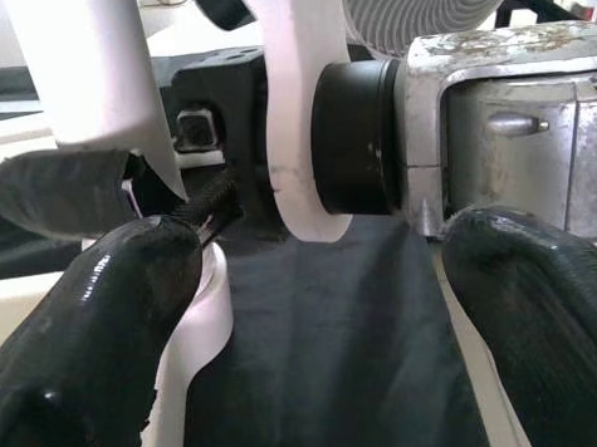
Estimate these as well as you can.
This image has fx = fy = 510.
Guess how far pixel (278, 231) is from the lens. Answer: About 5.6 inches
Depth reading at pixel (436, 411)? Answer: About 8.4 inches
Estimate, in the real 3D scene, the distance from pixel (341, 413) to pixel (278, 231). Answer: About 4.2 inches
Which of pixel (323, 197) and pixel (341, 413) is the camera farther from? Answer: Pixel (341, 413)
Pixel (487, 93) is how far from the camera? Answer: About 4.4 inches
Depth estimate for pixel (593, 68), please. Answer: About 4.2 inches
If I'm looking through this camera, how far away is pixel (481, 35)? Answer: About 5.0 inches
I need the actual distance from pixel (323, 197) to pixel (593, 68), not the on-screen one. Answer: About 2.7 inches
